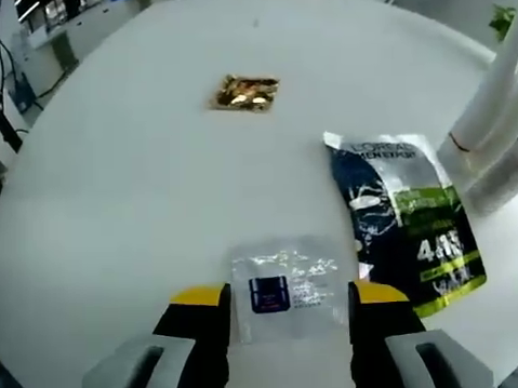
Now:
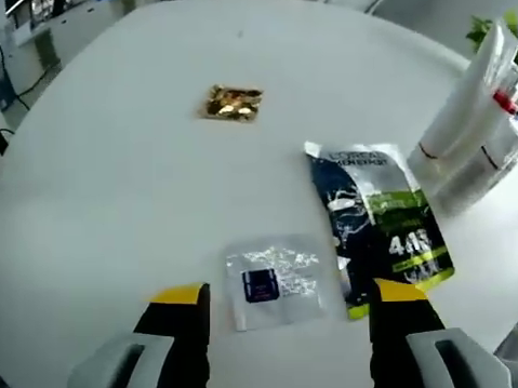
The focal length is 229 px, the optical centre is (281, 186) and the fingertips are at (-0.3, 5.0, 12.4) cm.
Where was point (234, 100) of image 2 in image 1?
[248, 89]
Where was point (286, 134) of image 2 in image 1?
[303, 124]
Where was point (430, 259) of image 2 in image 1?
[462, 266]
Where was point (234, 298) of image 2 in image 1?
[239, 308]
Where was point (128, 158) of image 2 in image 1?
[137, 153]
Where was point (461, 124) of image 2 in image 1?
[494, 114]
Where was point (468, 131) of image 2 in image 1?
[502, 121]
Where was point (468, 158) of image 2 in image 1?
[504, 151]
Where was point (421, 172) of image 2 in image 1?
[452, 166]
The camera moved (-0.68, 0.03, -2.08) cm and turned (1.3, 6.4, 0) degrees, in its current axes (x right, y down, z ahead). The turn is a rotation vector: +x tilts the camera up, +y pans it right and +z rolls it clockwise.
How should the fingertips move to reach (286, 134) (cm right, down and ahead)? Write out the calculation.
In image 1: (303, 124)
Lens distortion: small
With the camera's turn undone = (303, 124) rotated by (-1.3, -6.4, 0) degrees = (277, 130)
Parallax in x = 277 − 286 = -9 px, too small to triangulate
Depth by eye ≈ 22.5 cm
Right of the camera = (x − centre x) × depth / focal length = (286 − 281) × 22.5 / 229 = 0.5 cm
Down from the camera = (y − centre y) × depth / focal length = (134 − 186) × 22.5 / 229 = -5.1 cm
Offset = (right, down, depth) − fingertips = (0.5, -5.1, 22.5) − (-0.3, 5.0, 12.4) = (0.8, -10.1, 10.1) cm
Is that point where the fingertips would close? no
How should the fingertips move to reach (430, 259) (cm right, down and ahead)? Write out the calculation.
In image 1: (462, 266)
Lens distortion: too large to triangulate
Depth by eye ≈ 16.5 cm
Right of the camera ≈ 13.3 cm
Down from the camera ≈ 6.6 cm
Offset = (right, down, depth) − fingertips = (13.3, 6.6, 16.5) − (-0.3, 5.0, 12.4) = (13.6, 1.6, 4.1) cm
Is that point where the fingertips would close? no
